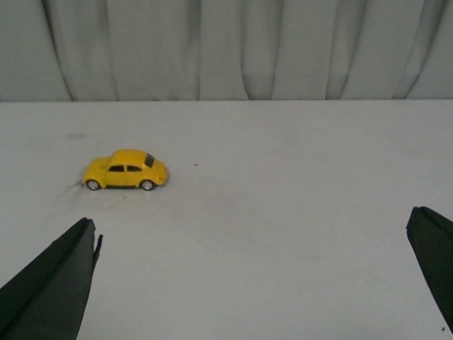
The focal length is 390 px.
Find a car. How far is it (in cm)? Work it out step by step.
Pixel: (130, 168)
Edges: (87, 170), (167, 170)
Span in the image = 167 - 87 = 80 px
Actual span: about 10.5 cm
Depth = focal length * actual span / span in the image = 390 * 10.5 / 80 = 51.2 cm
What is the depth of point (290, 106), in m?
0.695
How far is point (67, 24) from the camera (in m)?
0.611
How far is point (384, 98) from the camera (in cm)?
68.9
